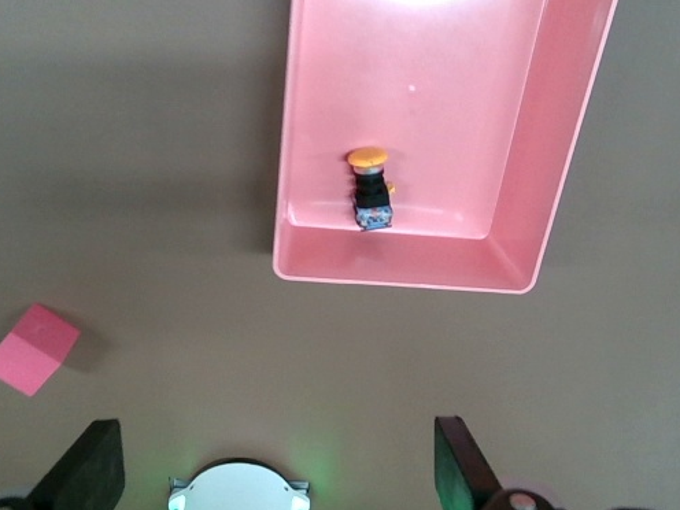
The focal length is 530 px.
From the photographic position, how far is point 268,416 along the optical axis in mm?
672

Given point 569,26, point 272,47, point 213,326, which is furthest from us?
point 213,326

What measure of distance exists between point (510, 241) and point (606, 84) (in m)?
0.178

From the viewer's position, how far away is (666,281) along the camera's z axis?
24.63 inches

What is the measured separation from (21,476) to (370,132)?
2.091 feet

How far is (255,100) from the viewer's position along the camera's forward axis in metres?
0.498

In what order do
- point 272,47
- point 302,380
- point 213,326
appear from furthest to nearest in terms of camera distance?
point 302,380 → point 213,326 → point 272,47

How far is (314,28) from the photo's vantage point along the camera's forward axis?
0.474 meters

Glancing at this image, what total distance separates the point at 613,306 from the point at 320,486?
0.442 meters

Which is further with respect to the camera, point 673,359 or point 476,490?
point 673,359

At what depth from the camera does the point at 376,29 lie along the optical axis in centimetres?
47.8

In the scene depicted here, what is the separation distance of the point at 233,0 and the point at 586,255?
0.456m

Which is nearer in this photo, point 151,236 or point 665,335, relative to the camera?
point 151,236

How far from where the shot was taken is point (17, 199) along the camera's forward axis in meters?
0.522

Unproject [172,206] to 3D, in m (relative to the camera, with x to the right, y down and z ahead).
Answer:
(-0.174, -0.050, 0.539)

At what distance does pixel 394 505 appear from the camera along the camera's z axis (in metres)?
0.762

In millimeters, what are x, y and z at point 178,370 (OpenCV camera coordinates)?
(-193, 139, 632)

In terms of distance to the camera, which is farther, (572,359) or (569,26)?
(572,359)

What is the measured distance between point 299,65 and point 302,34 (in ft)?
0.088

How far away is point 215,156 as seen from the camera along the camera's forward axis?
519mm

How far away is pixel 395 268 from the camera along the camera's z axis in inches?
20.20

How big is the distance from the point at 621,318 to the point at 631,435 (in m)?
0.195

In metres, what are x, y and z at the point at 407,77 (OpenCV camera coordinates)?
(0.064, -0.169, 0.500)
